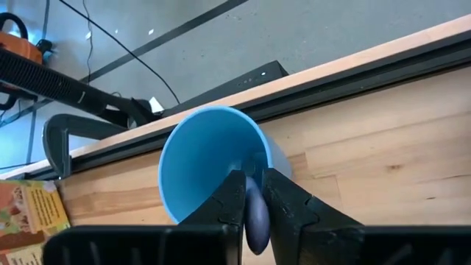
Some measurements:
(1) teleop check: sideways distance from claw to the blue cup at (210,159)?
[1] left by 2.9 centimeters
[2] right by 2.9 centimeters
Solution: [1] left by 2.9 centimeters
(2) Tell me how far the end effector's fingertips are from the spoon at (255,210).
[1] 2.7 centimeters
[2] 5.0 centimeters
Solution: [1] 2.7 centimeters
(3) Determine the axial distance between the fingertips and the blue cup at (210,159).
[1] 24.2 centimeters
[2] 13.3 centimeters
[3] 7.3 centimeters
[4] 44.1 centimeters
Solution: [3] 7.3 centimeters
